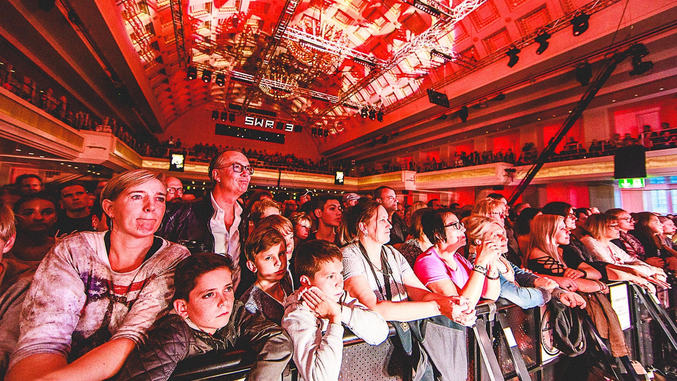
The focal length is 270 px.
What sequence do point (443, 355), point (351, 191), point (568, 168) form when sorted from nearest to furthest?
1. point (443, 355)
2. point (568, 168)
3. point (351, 191)

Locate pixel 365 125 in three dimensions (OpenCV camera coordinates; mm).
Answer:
(1714, -4037, 16965)

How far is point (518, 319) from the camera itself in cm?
196

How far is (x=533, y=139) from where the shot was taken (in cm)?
1269

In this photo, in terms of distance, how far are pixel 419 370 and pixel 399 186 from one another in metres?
13.7

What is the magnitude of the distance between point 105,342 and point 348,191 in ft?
55.6

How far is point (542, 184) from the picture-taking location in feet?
40.2

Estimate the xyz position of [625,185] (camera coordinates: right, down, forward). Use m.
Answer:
(9.06, -0.17, 8.61)

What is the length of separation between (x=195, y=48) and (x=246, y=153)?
5942 millimetres

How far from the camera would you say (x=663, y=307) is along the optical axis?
305cm

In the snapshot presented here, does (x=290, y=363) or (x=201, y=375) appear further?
(x=290, y=363)

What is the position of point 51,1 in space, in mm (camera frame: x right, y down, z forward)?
(-5216, -3446, 4964)

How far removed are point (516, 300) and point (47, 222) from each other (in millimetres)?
3963

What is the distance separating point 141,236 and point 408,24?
12.4m

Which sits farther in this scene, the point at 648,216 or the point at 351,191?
the point at 351,191

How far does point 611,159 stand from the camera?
8708mm

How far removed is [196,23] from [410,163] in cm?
1206

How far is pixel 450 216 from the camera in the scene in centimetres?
217

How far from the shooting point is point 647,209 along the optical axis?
10.3 m

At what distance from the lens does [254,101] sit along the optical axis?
20356 mm

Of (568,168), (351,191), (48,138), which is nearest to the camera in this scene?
(48,138)

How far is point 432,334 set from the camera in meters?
1.61

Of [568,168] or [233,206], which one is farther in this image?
[568,168]
